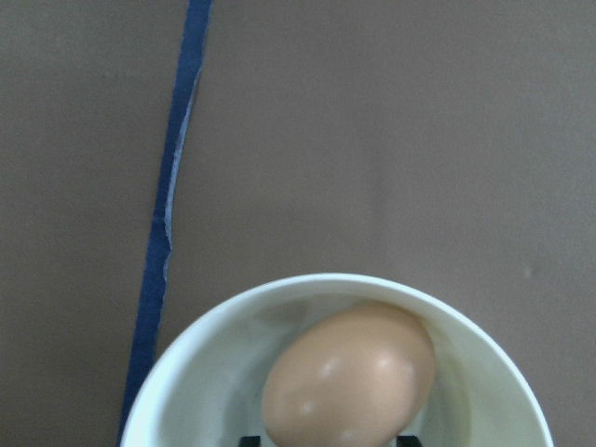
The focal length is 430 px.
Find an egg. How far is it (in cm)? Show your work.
Pixel: (350, 382)
Endpoints: (268, 374), (434, 374)
Apparent size = 434 - 268 = 166 px
Actual size ≈ 5.7 cm
Distance = focal length × actual size / apparent size = 430 × 5.7 / 166 = 14.8 cm
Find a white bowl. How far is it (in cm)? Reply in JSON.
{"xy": [199, 395], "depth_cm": 15.6}
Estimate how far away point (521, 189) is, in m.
0.167
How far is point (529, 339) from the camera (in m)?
0.165
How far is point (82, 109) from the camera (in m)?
0.178
